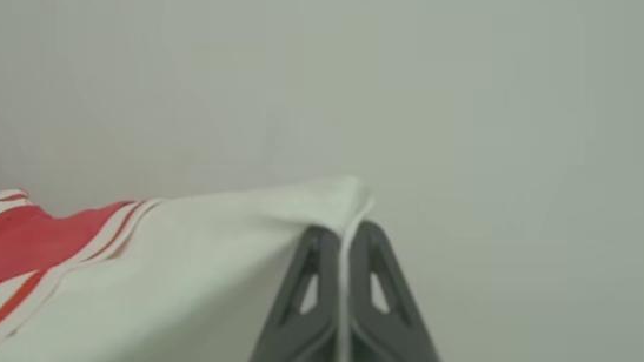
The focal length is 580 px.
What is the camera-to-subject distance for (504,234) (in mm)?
268

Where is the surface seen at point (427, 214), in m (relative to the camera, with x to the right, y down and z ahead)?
(0.051, 0.016, 0.276)

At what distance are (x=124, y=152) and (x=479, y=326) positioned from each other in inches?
8.20

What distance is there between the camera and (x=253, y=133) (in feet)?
0.958

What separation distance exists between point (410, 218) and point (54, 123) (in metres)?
0.201

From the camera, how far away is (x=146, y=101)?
30.3 centimetres

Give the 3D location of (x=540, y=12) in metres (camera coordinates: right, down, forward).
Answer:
(0.092, -0.072, 0.242)

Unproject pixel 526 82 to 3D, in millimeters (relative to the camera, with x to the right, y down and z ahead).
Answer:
(89, -43, 250)

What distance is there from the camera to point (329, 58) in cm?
27.2

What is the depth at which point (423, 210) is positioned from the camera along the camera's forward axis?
27.6 centimetres

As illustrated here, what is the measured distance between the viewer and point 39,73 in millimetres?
316

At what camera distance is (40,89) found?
0.318 metres

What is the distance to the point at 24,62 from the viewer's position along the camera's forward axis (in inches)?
12.47

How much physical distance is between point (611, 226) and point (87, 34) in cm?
27.4

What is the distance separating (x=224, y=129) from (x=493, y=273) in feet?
0.499

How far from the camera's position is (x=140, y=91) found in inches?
11.89

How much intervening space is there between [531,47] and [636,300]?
126 millimetres

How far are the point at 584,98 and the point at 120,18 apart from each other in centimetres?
22.5
